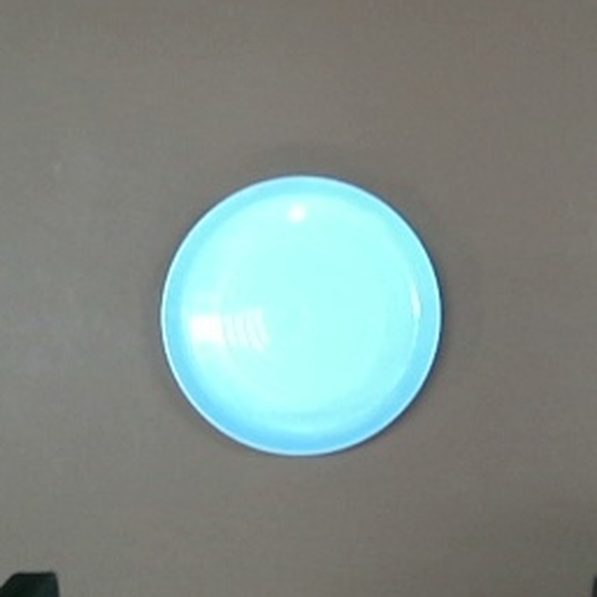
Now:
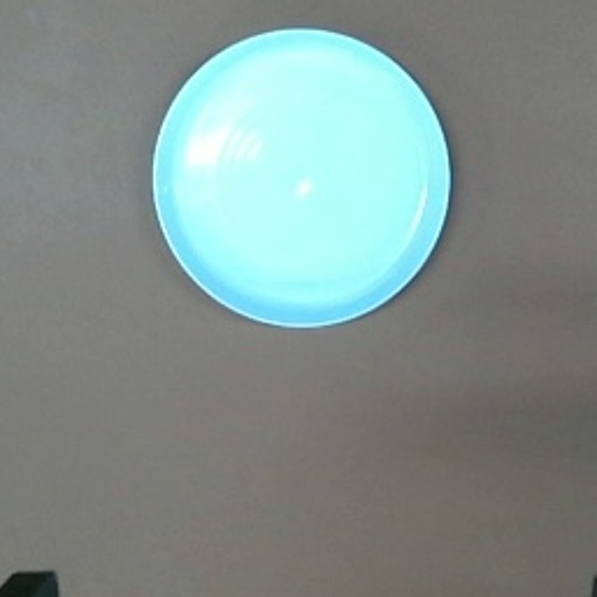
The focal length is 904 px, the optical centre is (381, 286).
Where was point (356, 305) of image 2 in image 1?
[354, 433]
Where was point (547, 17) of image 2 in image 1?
[525, 166]
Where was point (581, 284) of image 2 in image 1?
[571, 412]
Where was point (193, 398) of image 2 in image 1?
[193, 530]
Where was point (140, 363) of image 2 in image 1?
[141, 495]
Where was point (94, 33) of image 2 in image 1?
[112, 184]
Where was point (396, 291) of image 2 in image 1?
[391, 419]
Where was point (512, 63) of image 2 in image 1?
[495, 207]
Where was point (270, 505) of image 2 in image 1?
out of view
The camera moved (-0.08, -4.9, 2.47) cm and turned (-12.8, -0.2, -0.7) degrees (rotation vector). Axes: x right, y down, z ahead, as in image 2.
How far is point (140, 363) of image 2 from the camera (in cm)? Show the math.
Match in image 1: (141, 495)
Lens distortion: small
Without the rotation = (141, 495) rotated by (12.8, 0.2, 0.7) degrees = (149, 287)
Disparity in y = 287 - 363 = -76 px
Pixels from centre = 287 - 286 = 1 px
Depth = (focal length × move down - pixels from centre × move ahead) / disparity = (904 × (-4.9) - 1 × 2.47) / (-76) = (-4429.6 - 2.47) / (-76) = -4432.07 / (-76) = 58.3 cm
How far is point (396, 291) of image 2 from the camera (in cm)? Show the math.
Match in image 1: (391, 419)
Lens distortion: small
Without the rotation = (391, 419) rotated by (12.8, 0.2, 0.7) degrees = (394, 216)
Disparity in y = 216 - 291 = -75 px
Pixels from centre = 216 - 286 = -70 px
Depth = (focal length × move down - pixels from centre × move ahead) / disparity = (904 × (-4.9) - (-70) × 2.47) / (-75) = (-4429.6 - (-172.9)) / (-75) = -4256.7 / (-75) = 56.8 cm
